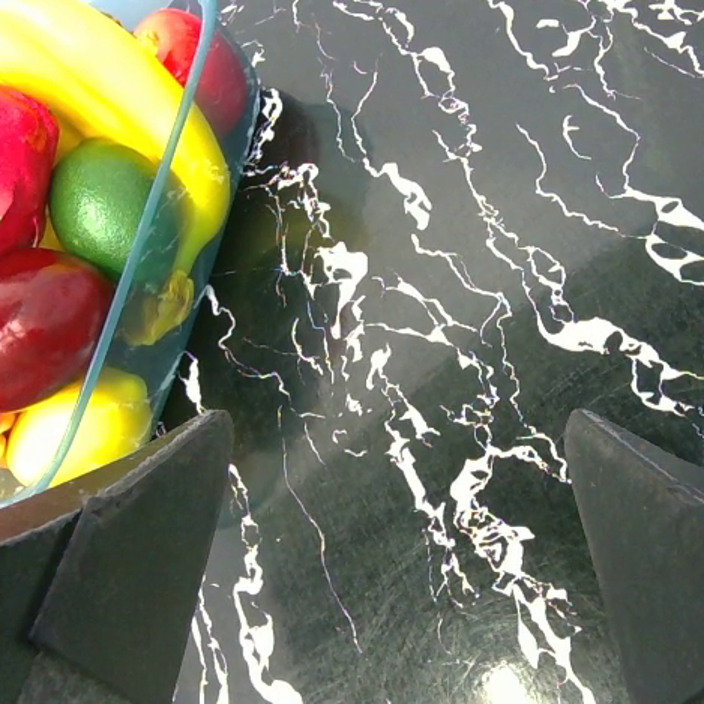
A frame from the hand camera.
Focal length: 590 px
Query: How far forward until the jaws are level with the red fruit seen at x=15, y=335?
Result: 4.0in
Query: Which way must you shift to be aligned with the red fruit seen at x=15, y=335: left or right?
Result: left
